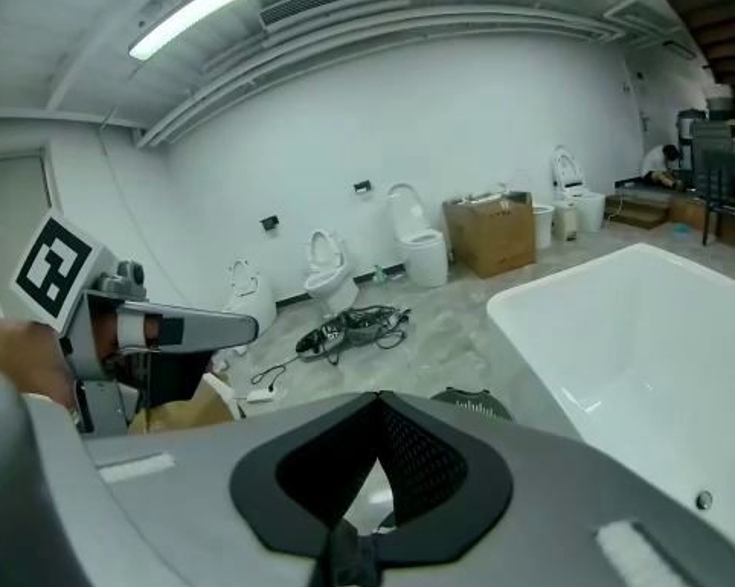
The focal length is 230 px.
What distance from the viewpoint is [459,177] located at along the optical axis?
2.175 meters

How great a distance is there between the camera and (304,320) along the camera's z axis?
2274 mm

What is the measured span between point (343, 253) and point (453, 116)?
185.2 cm

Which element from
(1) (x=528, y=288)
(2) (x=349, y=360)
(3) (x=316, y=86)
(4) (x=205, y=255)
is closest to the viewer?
(1) (x=528, y=288)

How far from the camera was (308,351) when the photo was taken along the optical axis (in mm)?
1608

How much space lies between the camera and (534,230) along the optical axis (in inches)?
64.42

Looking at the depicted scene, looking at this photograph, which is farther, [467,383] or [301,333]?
[301,333]

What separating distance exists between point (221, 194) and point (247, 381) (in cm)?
209.0

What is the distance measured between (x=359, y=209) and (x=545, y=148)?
2.316m

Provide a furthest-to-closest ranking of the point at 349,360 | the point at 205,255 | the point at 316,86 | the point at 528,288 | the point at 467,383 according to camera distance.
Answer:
1. the point at 205,255
2. the point at 316,86
3. the point at 349,360
4. the point at 467,383
5. the point at 528,288

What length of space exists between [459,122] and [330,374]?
8.650 feet

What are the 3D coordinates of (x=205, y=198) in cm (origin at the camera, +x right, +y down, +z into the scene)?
(-195.4, -110.3, 233.3)

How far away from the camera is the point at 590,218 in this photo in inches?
69.00

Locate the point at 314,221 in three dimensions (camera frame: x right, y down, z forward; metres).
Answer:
(-0.582, -0.782, 2.433)

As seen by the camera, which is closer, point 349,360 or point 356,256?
point 349,360

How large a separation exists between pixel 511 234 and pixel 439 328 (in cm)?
101.9

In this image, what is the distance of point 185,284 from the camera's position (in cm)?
228.6

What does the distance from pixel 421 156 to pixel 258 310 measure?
2.351 meters

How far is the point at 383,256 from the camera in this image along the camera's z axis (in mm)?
2560

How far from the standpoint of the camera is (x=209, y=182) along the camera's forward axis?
2.257 metres

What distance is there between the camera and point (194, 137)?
6.694 ft

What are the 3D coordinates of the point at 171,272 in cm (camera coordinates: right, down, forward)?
(-216.5, -21.3, 213.2)
